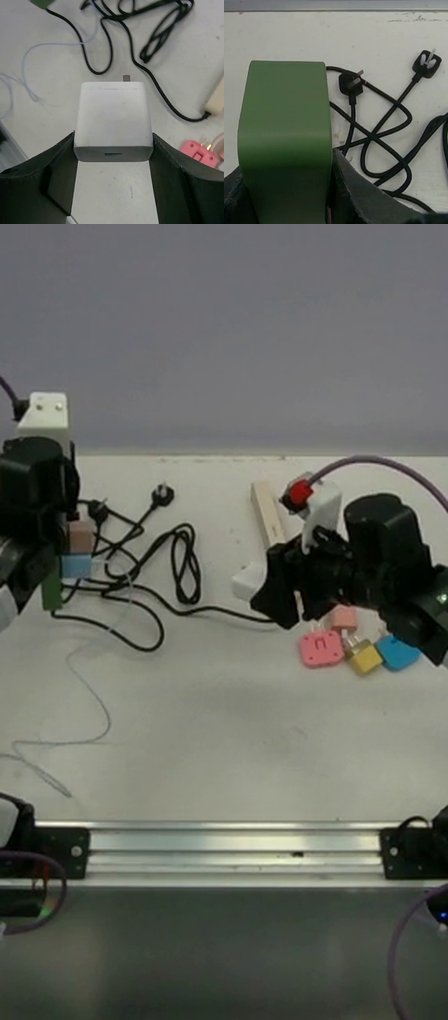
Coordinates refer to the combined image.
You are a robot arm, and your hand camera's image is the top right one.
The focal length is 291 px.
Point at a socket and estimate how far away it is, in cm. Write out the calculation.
Location: (287, 162)
Endpoints: (241, 171), (330, 171)
Size in pixels = 330 - 241 = 89 px
True size ~ 3.1 cm
Depth = focal length * true size / size in pixels = 291 * 3.1 / 89 = 10.1 cm
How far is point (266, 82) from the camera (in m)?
0.109
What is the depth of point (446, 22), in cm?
48.2
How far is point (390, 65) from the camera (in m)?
0.469
